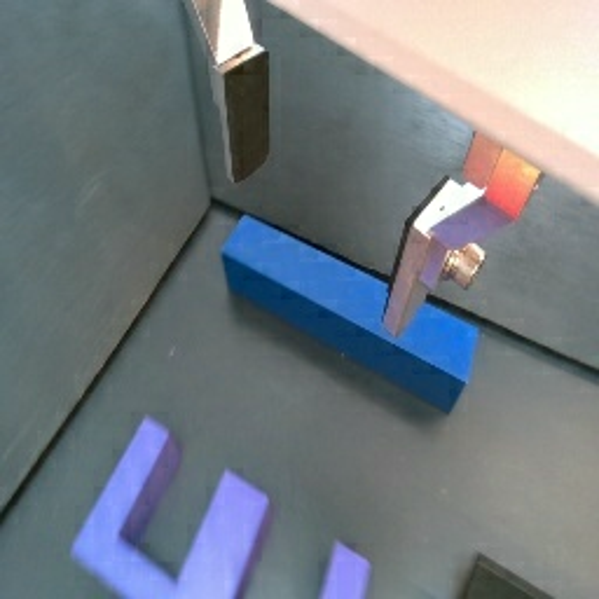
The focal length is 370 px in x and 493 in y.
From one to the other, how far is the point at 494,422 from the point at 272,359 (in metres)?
0.17

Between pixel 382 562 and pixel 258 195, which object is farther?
pixel 258 195

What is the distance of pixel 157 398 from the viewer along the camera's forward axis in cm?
28.2

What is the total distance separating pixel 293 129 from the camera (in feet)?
1.13

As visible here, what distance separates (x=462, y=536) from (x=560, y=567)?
0.06 meters

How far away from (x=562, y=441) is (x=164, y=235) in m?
0.34

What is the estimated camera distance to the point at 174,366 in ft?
0.97

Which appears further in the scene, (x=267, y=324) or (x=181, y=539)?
(x=267, y=324)

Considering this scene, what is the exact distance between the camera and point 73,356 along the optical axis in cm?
27.5

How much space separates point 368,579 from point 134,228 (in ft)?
0.89

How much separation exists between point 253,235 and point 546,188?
22.9 cm

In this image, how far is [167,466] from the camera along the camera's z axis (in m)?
0.24

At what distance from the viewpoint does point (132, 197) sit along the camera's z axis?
0.32 meters

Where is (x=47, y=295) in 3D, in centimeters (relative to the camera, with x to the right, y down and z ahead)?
(-18.0, -0.3, 26.7)

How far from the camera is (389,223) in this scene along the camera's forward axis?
318 mm

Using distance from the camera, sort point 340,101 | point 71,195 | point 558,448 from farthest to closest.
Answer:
point 340,101 → point 71,195 → point 558,448

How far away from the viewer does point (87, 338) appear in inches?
11.13

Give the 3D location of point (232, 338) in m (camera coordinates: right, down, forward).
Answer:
(-0.050, 0.023, 0.307)

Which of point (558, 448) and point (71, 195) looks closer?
point (558, 448)

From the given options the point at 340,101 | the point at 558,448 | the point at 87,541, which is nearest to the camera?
the point at 87,541

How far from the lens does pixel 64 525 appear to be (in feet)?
0.79

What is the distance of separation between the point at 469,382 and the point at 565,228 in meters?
0.11

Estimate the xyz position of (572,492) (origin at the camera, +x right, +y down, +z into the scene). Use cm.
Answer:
(18.7, 9.6, 24.3)
